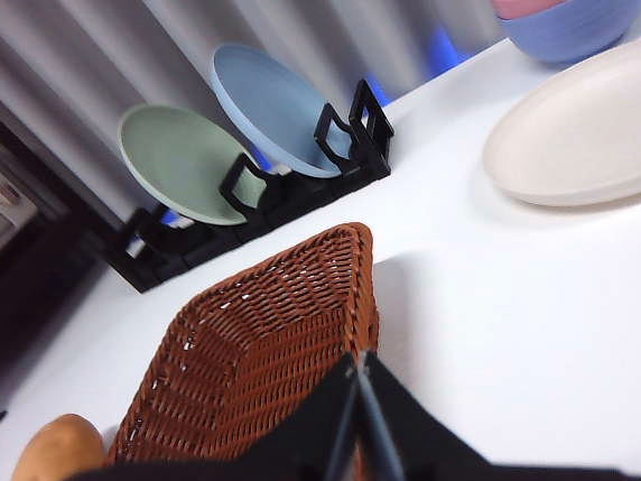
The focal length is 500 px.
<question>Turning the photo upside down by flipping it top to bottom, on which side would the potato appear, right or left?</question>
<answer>left</answer>
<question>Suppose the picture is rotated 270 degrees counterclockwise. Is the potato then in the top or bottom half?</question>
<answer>top</answer>
